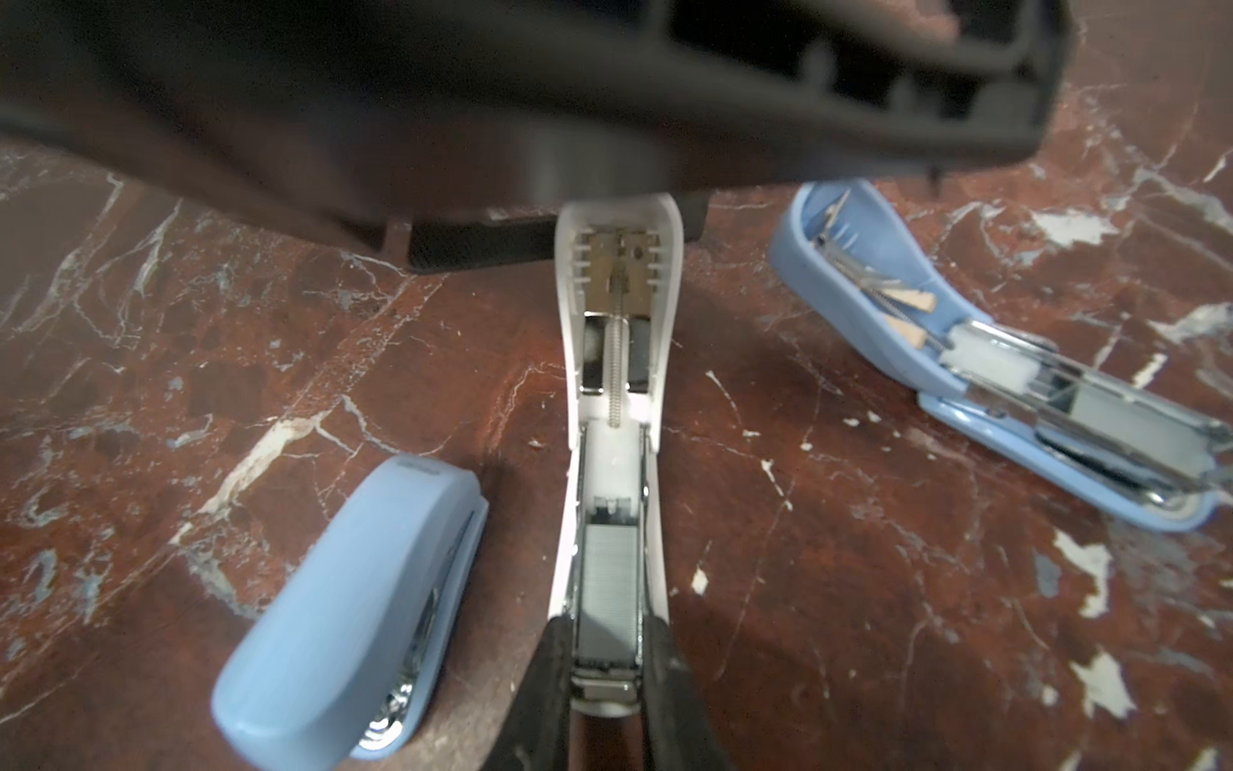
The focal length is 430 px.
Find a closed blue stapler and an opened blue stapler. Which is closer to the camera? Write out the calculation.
Closed blue stapler: at (354, 601), depth ~ 8.5 cm
Opened blue stapler: at (1001, 373), depth ~ 10.5 cm
Comparison: 8.5 < 10.5
Answer: closed blue stapler
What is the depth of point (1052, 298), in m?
0.128
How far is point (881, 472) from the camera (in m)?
0.114
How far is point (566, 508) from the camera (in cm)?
12.0
